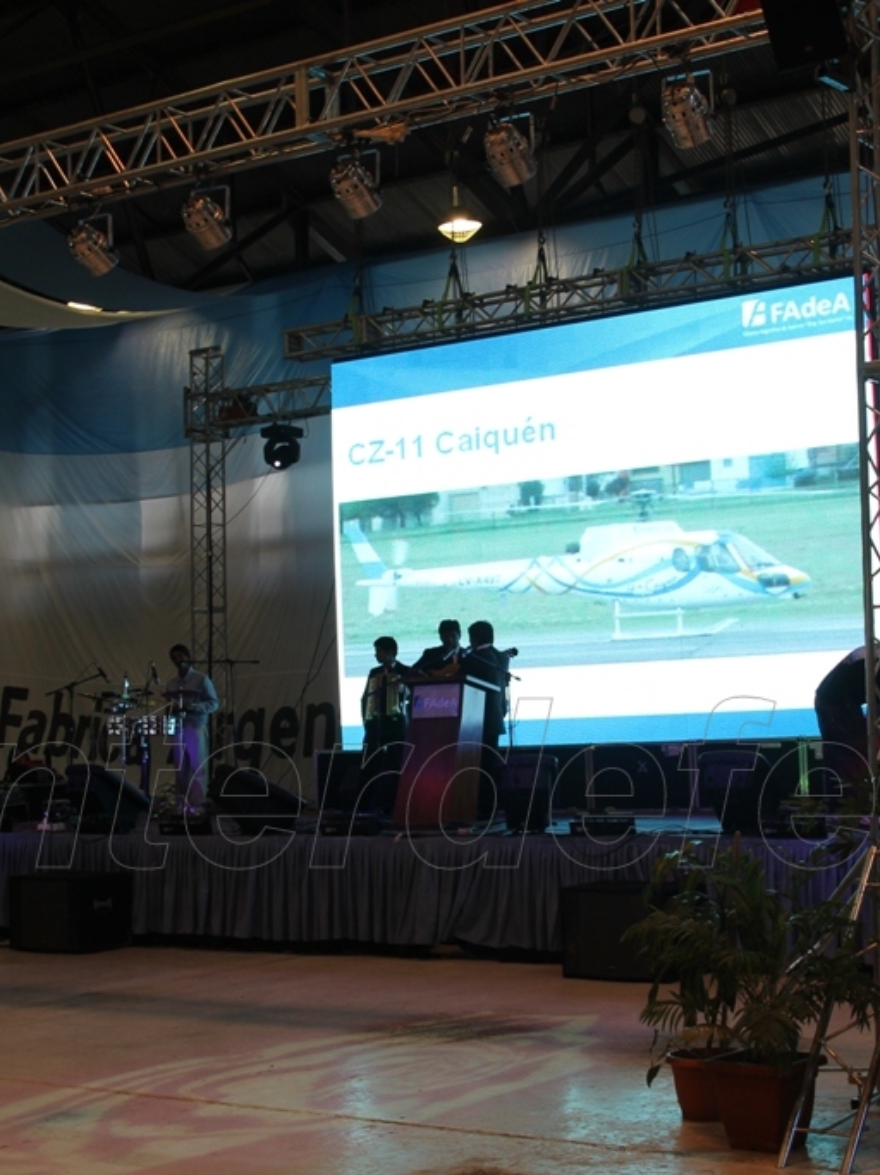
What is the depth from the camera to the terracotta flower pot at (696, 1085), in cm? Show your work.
Edge pixels: (686, 1049), (699, 1123)
True size across the line of sight ≈ 22.2 cm
Apparent size = sqrt((699 - 686)^2 + (1123 - 1049)^2) = 75 px
Focal length ≈ 1530 px
Distance from the camera = focal length * true size / apparent size = 1530 * 22.2 / 75 = 452.9 cm
